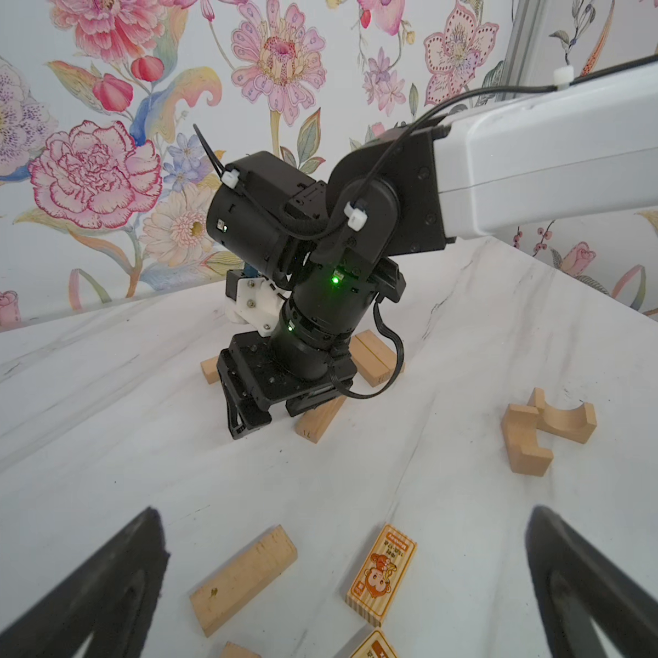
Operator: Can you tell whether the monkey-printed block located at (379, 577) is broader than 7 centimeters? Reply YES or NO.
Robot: NO
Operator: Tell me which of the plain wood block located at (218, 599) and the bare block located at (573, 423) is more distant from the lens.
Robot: bare block
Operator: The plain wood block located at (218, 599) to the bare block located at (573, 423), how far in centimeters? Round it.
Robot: 37
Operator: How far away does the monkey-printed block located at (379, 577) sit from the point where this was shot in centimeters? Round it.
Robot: 27
